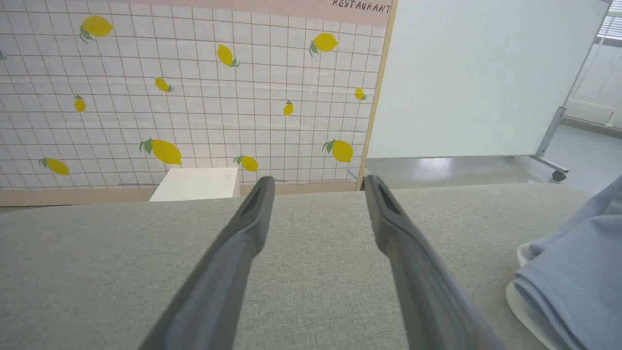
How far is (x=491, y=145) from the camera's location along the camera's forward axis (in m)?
1.236

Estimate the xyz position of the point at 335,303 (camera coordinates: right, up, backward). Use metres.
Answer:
(0.023, -0.120, -0.204)

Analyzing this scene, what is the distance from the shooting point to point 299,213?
0.318 meters

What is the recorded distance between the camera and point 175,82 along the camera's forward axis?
2.217 ft

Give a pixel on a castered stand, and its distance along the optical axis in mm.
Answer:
[559, 176], 1196 mm

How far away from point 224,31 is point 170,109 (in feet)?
0.925

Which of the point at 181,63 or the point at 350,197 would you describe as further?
the point at 181,63

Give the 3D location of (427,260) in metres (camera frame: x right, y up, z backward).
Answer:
(0.036, -0.029, -0.071)

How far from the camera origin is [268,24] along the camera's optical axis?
0.650 meters

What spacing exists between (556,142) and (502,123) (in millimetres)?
1061

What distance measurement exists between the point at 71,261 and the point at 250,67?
612 millimetres

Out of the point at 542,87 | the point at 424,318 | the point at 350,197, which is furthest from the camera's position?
the point at 542,87

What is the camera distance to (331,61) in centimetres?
72.6

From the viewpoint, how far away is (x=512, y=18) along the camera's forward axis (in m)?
0.929

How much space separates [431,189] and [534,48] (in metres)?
1.147

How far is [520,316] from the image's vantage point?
0.199 m

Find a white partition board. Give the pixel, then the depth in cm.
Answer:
[476,77], 102.9 cm

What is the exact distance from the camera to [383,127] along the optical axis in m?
1.070

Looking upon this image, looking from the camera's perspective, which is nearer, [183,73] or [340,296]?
[340,296]
